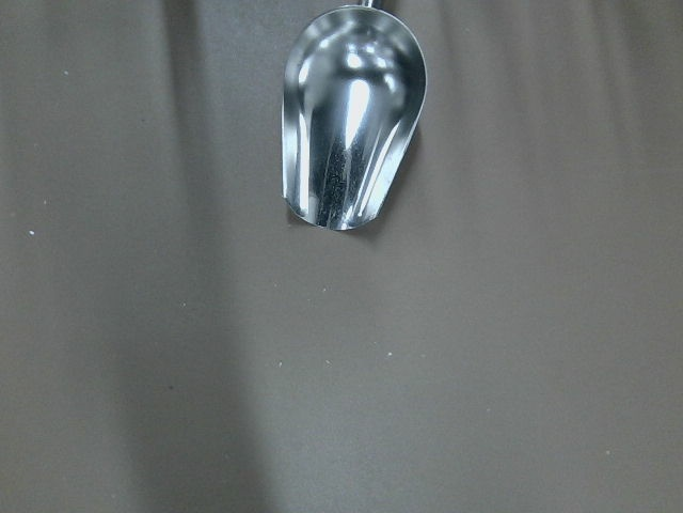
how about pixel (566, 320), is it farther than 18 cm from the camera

Yes

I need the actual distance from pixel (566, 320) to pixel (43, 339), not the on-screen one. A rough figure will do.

38 cm

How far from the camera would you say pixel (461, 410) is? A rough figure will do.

37 cm

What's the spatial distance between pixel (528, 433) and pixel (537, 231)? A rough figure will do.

15 cm

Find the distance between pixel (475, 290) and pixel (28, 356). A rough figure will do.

33 cm

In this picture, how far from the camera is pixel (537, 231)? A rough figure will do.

38 cm

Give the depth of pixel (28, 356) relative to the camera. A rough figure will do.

35 cm

